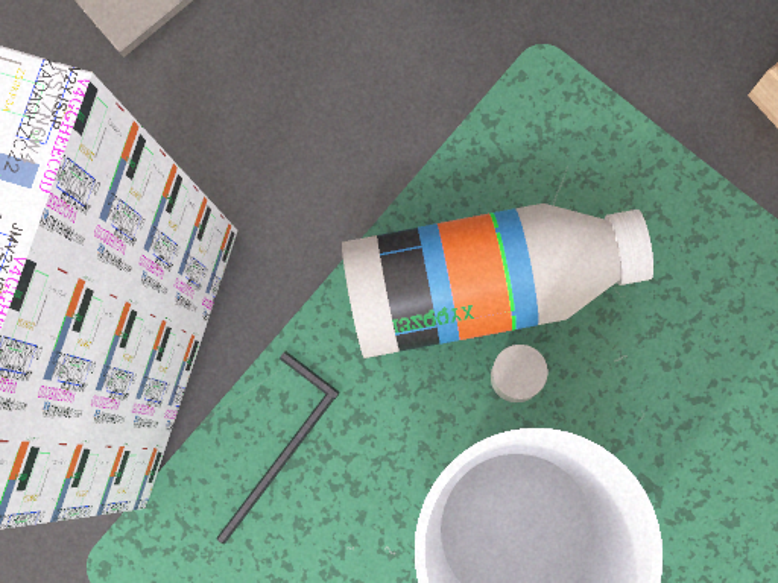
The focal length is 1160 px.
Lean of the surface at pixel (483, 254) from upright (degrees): 80°
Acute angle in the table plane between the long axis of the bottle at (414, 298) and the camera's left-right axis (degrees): 11°
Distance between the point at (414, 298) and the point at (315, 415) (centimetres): 7.7 cm
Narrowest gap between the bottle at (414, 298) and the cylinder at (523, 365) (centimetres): 0.7 cm
